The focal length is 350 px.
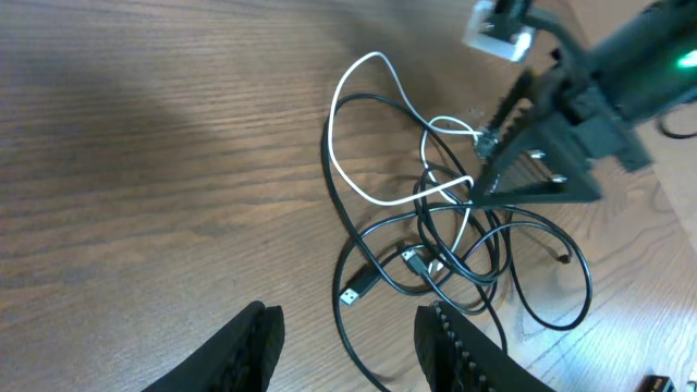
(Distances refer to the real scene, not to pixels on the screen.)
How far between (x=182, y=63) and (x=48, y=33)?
86 millimetres

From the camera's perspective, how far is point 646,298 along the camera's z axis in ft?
1.828

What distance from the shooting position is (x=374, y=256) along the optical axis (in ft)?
1.078

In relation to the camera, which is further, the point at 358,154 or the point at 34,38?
the point at 358,154

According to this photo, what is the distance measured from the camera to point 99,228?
0.230 meters

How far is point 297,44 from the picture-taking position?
355 mm

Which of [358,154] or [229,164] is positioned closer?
[229,164]

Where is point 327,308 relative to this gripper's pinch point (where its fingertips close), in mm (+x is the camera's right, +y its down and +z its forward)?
(-19, 59, 197)

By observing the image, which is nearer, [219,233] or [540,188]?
[540,188]

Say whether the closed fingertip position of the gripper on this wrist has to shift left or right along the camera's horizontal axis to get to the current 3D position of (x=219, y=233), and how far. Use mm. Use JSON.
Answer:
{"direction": "left", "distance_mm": 98}

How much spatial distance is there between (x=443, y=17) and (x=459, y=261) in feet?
1.157

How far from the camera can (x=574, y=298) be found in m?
0.464

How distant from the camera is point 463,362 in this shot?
70 mm

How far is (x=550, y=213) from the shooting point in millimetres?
490

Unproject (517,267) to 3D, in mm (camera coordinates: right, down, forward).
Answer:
(201, 85, 424)

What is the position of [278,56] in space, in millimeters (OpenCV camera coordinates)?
(-70, -135, 339)

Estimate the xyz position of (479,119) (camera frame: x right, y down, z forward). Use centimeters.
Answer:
(17.2, -10.3, 47.2)

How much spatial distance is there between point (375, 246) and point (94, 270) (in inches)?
8.50

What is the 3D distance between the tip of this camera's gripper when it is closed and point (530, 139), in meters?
0.165

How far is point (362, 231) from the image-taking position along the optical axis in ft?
1.083

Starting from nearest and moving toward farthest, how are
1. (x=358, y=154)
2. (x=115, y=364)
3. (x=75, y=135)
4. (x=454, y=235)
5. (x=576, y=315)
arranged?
(x=115, y=364), (x=75, y=135), (x=358, y=154), (x=454, y=235), (x=576, y=315)

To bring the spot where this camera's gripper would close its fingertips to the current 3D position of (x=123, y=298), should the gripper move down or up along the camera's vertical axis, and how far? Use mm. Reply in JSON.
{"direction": "down", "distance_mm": 32}

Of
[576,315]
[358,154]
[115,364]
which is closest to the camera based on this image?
[115,364]

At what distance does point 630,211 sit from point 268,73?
0.651m

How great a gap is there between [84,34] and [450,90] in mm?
382

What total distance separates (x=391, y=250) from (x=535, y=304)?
0.214m

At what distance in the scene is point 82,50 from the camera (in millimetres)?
254
